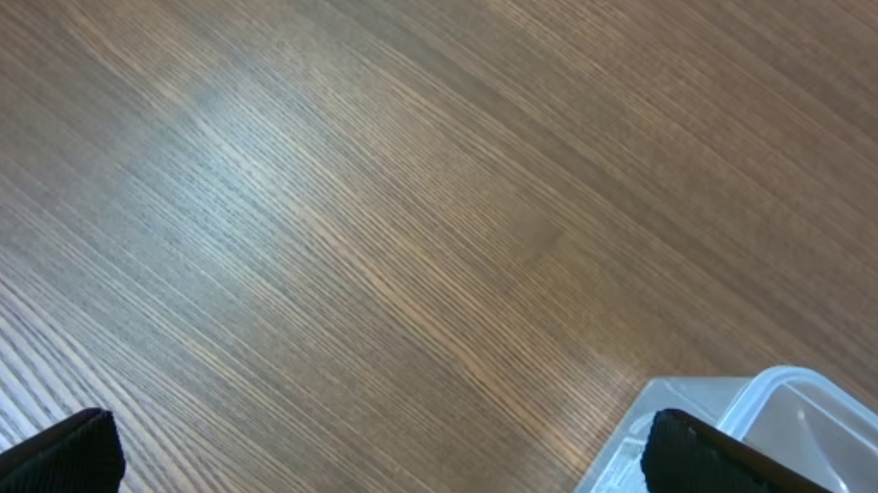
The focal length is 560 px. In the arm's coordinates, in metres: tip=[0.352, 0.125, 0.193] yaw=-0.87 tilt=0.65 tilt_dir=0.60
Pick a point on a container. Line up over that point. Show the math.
Container: at (868, 478)
Where the gripper would land: (356, 373)
Error right in the picture ≈ 0.292 m
Error up in the picture ≈ -0.058 m
Picture right, in the arm's axes = (cos(yaw), sin(yaw)) = (cos(-0.87), sin(-0.87)) = (0.645, -0.764)
Picture up, in the arm's axes = (-sin(yaw), cos(yaw)) = (0.764, 0.645)
Move = error right × picture right + error up × picture up = 0.292 × (0.645, -0.764) + (-0.058) × (0.764, 0.645) = (0.144, -0.260) m
New position = tip + move = (0.352, 0.125) + (0.144, -0.260) = (0.496, -0.135) m
Length of the move = √(0.144² + (-0.260)²) = 0.297 m
Already lined up (within 0.02 m)? 0.297 ≥ 0.02, so no
